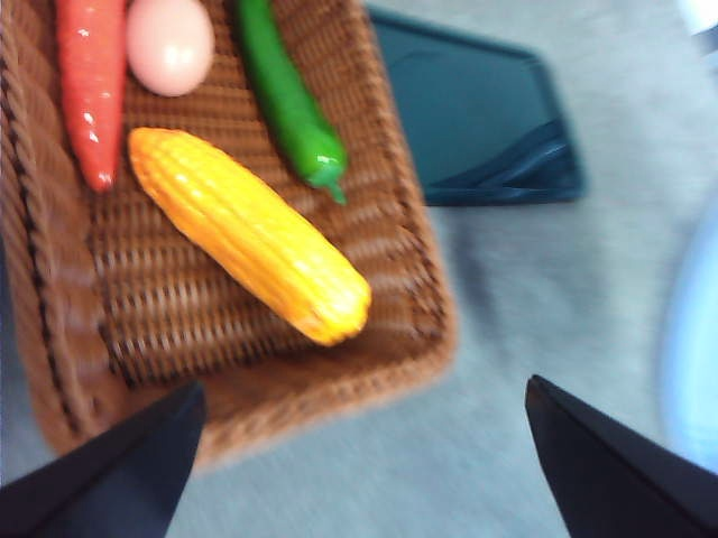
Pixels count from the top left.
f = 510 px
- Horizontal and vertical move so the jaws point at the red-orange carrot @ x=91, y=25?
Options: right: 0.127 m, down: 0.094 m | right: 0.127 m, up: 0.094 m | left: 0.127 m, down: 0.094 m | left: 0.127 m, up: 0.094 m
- left: 0.127 m, up: 0.094 m
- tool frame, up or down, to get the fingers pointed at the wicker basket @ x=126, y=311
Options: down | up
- down
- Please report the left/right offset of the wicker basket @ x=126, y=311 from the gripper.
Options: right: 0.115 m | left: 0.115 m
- left: 0.115 m
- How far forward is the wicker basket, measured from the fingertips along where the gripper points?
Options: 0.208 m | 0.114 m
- 0.114 m
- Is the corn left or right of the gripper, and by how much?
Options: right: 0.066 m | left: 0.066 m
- left: 0.066 m
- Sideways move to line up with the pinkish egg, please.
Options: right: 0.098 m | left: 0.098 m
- left: 0.098 m
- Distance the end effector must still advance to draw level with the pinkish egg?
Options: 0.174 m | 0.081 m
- 0.174 m
